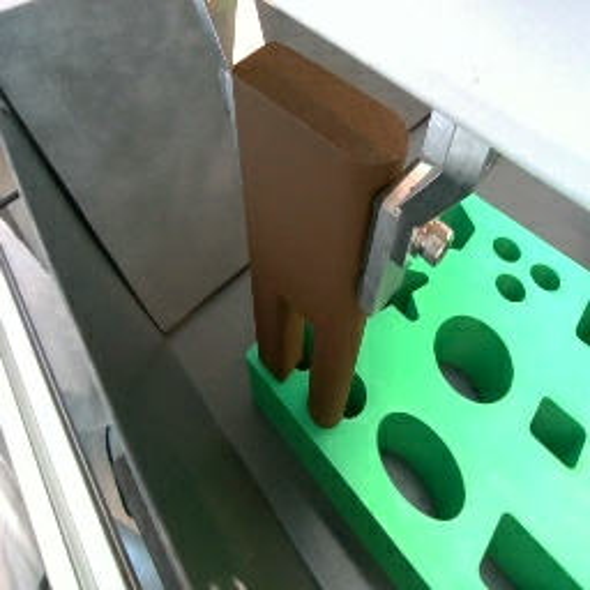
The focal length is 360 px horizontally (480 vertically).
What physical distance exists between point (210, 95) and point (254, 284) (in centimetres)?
19.1

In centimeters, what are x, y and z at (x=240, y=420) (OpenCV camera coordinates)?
(-3.6, 7.1, 27.8)

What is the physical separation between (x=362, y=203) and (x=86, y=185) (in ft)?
0.806

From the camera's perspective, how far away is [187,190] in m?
0.315

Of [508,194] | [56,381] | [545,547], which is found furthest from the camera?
[508,194]

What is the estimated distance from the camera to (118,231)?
28.8cm

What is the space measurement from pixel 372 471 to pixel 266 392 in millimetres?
80

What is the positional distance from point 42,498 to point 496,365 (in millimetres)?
338

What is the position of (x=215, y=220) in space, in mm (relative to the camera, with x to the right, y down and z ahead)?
(-66, -53, 328)

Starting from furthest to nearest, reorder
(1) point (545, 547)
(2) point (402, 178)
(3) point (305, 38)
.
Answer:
(3) point (305, 38), (1) point (545, 547), (2) point (402, 178)

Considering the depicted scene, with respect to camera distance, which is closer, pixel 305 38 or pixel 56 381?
pixel 56 381

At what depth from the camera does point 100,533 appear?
9.40 inches

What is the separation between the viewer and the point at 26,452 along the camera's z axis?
0.904 feet

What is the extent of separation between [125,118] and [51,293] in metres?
0.148

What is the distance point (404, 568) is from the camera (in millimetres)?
196

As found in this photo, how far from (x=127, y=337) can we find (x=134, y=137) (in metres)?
0.153

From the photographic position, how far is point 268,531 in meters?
0.204

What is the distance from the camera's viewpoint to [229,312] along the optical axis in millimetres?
326

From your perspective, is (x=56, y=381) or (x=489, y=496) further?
(x=56, y=381)

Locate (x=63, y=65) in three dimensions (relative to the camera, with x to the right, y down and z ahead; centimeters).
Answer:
(-16.8, -13.0, 26.7)

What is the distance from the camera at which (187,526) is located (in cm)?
11.7

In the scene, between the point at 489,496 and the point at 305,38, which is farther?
the point at 305,38

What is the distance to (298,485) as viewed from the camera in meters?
0.255
